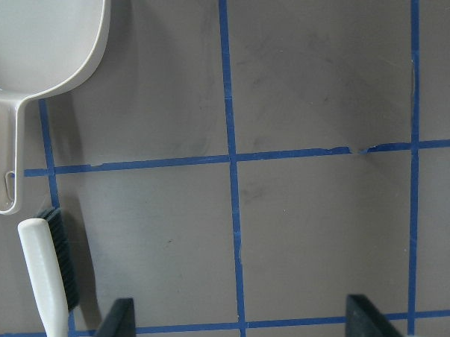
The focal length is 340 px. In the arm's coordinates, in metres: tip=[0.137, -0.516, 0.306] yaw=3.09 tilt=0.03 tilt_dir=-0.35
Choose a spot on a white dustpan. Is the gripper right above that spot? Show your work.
White dustpan: at (36, 48)
Going straight down, the gripper lands at: (229, 203)
Gap right in the picture: about -0.244 m
Gap up in the picture: about 0.206 m
Picture right, in the arm's axes = (cos(yaw), sin(yaw)) = (cos(3.09), sin(3.09)) = (-0.999, 0.052)
Picture up, in the arm's axes = (-sin(yaw), cos(yaw)) = (-0.052, -0.999)
Move = gap right * picture right + gap up * picture up = -0.244 * (-0.999, 0.052) + 0.206 * (-0.052, -0.999) = (0.233, -0.218) m
Goal = tip + move = (0.137, -0.516) + (0.233, -0.218) = (0.370, -0.734) m
Distance to move = sqrt(0.233^2 + (-0.218)^2) = 0.319 m
Lined up (within 0.02 m)? 0.319 >= 0.02, so no
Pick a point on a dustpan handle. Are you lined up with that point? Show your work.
Dustpan handle: at (7, 168)
Going straight down, the gripper lands at: (229, 203)
Gap right in the picture: about -0.255 m
Gap up in the picture: about 0.056 m
Picture right, in the arm's axes = (cos(yaw), sin(yaw)) = (cos(3.09), sin(3.09)) = (-0.999, 0.052)
Picture up, in the arm's axes = (-sin(yaw), cos(yaw)) = (-0.052, -0.999)
Move = gap right * picture right + gap up * picture up = -0.255 * (-0.999, 0.052) + 0.056 * (-0.052, -0.999) = (0.252, -0.069) m
Goal = tip + move = (0.137, -0.516) + (0.252, -0.069) = (0.389, -0.585) m
Distance to move = sqrt(0.252^2 + (-0.069)^2) = 0.261 m
Lined up (within 0.02 m)? 0.261 >= 0.02, so no
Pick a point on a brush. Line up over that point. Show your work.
Brush: at (44, 241)
Going straight down, the gripper lands at: (229, 203)
Gap right in the picture: about -0.228 m
Gap up in the picture: about -0.037 m
Picture right, in the arm's axes = (cos(yaw), sin(yaw)) = (cos(3.09), sin(3.09)) = (-0.999, 0.052)
Picture up, in the arm's axes = (-sin(yaw), cos(yaw)) = (-0.052, -0.999)
Move = gap right * picture right + gap up * picture up = -0.228 * (-0.999, 0.052) + (-0.037) * (-0.052, -0.999) = (0.230, 0.025) m
Goal = tip + move = (0.137, -0.516) + (0.230, 0.025) = (0.367, -0.491) m
Distance to move = sqrt(0.230^2 + 0.025^2) = 0.231 m
Already lined up (within 0.02 m)? 0.231 >= 0.02, so no
